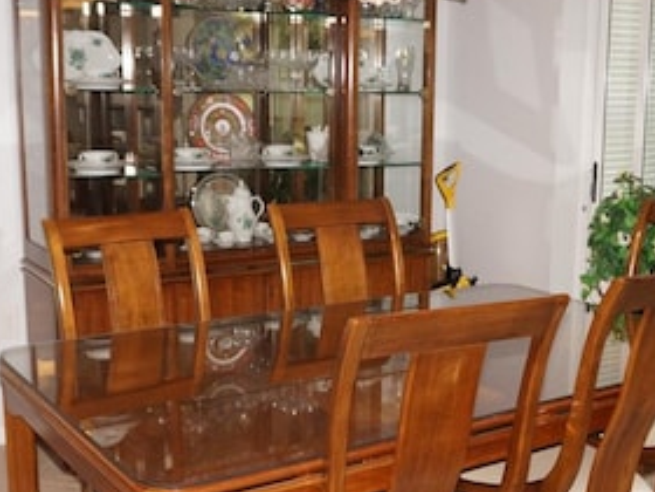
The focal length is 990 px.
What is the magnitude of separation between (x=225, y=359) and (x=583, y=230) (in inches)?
92.3

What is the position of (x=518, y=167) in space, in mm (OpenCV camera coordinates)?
(889, -365, 4547)

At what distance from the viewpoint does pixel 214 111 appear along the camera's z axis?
405cm

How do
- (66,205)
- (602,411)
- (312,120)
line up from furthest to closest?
1. (312,120)
2. (66,205)
3. (602,411)

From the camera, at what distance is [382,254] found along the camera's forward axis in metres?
4.24

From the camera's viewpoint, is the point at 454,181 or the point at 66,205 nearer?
the point at 66,205

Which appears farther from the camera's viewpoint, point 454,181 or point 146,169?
point 454,181

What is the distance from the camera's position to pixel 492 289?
11.7 ft

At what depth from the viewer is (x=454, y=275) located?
4.68 meters

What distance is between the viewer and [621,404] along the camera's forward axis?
207 centimetres

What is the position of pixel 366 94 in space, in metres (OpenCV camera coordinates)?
(0.17, -0.66, 4.38)

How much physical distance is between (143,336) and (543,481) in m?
1.16

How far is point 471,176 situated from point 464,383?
311 centimetres

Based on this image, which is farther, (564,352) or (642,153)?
(642,153)

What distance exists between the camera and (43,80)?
140 inches

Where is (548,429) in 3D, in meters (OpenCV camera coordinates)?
(0.50, 0.41, 2.17)

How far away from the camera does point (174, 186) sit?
3822mm

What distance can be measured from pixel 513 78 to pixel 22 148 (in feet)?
7.03

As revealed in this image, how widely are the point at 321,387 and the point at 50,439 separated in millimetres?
599

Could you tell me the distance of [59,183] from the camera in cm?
358

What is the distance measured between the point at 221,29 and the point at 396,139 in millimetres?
957

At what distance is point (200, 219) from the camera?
13.2 feet

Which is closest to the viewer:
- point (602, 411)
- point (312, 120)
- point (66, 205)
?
point (602, 411)
